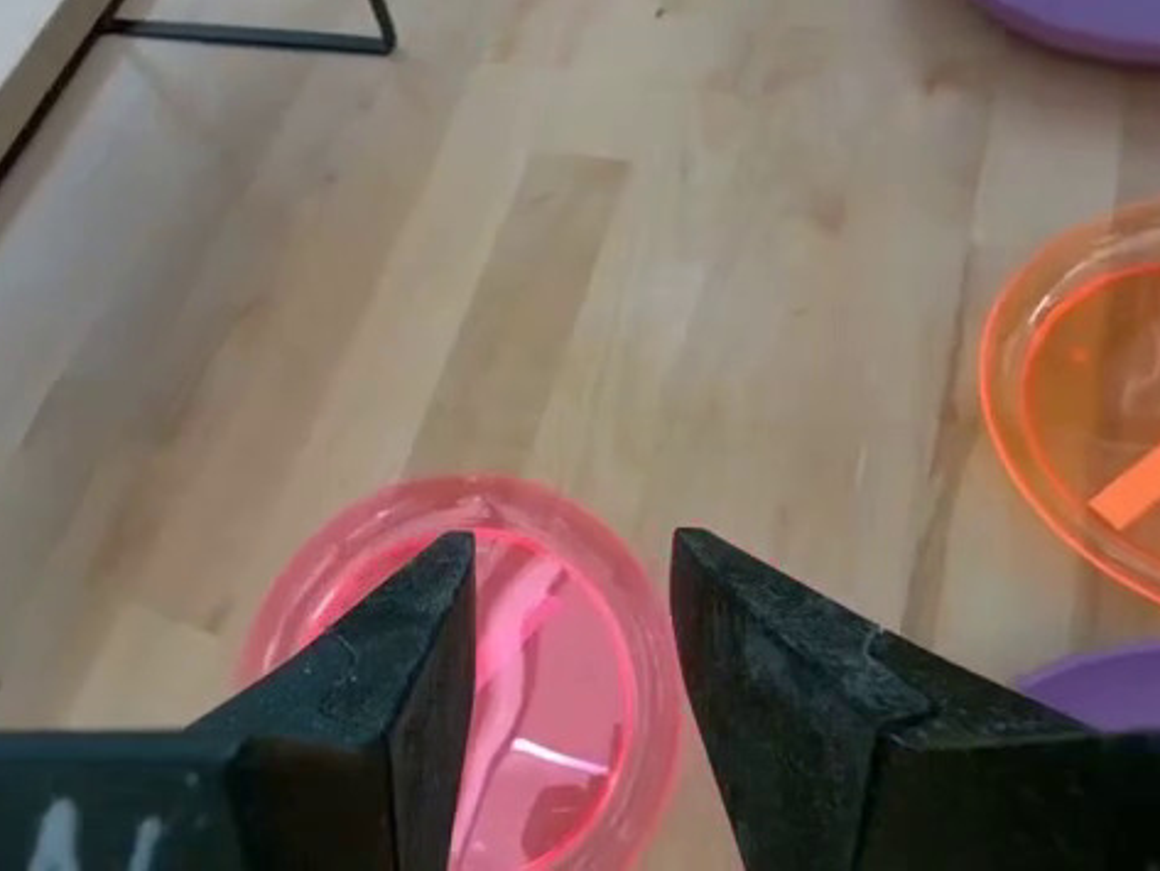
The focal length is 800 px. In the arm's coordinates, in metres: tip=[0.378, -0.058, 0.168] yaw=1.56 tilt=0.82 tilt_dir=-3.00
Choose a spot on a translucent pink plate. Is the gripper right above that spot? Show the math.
Translucent pink plate: pixel (575, 732)
Going straight down, the gripper lands at: (619, 721)
Error right in the image: about -0.015 m
Error up in the image: about -0.003 m
Image right, in the arm's axes = (cos(yaw), sin(yaw)) = (cos(1.56), sin(1.56)) = (0.011, 1.000)
Image up, in the arm's axes = (-sin(yaw), cos(yaw)) = (-1.000, 0.011)
Move = error right * image right + error up * image up = -0.015 * (0.011, 1.000) + (-0.003) * (-1.000, 0.011) = (0.003, -0.015) m
Goal = tip + move = (0.378, -0.058) + (0.003, -0.015) = (0.381, -0.073) m
Distance to move = sqrt(0.003^2 + (-0.015)^2) = 0.015 m
Lined up (within 0.02 m)? 0.015 < 0.02, so yes
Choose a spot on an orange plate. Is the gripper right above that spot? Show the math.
Orange plate: pixel (1129, 344)
Going straight down, the gripper lands at: (619, 721)
Error right in the image: about 0.186 m
Error up in the image: about 0.119 m
Image right, in the arm's axes = (cos(yaw), sin(yaw)) = (cos(1.56), sin(1.56)) = (0.011, 1.000)
Image up, in the arm's axes = (-sin(yaw), cos(yaw)) = (-1.000, 0.011)
Move = error right * image right + error up * image up = 0.186 * (0.011, 1.000) + 0.119 * (-1.000, 0.011) = (-0.117, 0.187) m
Goal = tip + move = (0.378, -0.058) + (-0.117, 0.187) = (0.261, 0.129) m
Distance to move = sqrt((-0.117)^2 + 0.187^2) = 0.221 m
Lined up (within 0.02 m)? 0.221 >= 0.02, so no
